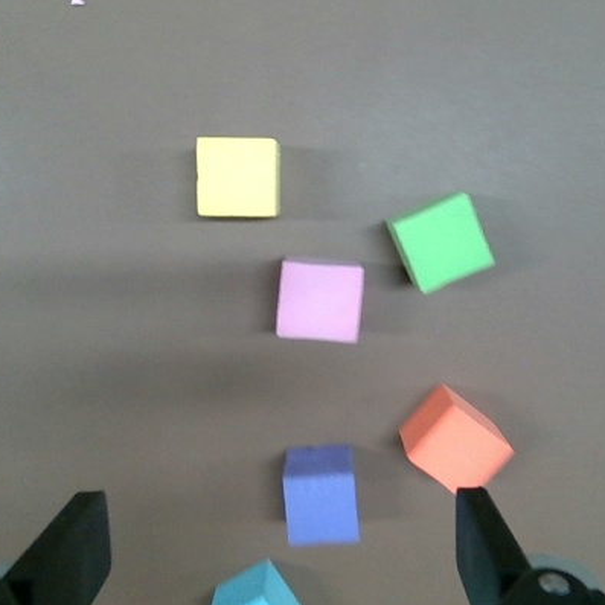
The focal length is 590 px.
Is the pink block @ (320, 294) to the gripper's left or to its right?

I'm going with right.

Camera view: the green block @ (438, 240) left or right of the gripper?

Right for the green block @ (438, 240).

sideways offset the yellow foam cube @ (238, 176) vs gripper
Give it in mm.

Around 48 millimetres to the left.

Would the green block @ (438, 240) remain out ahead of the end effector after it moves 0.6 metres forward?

no

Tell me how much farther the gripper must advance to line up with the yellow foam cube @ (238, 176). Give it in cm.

The yellow foam cube @ (238, 176) is 28.6 centimetres ahead.

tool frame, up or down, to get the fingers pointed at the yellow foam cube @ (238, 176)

To aim directly at the yellow foam cube @ (238, 176), the end effector must shift, in its own frame, up.

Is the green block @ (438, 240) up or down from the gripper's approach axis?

For pointing at the green block @ (438, 240), the required vertical shift in the gripper frame is up.

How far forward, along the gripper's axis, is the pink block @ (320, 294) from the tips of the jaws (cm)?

Approx. 29.5 centimetres.

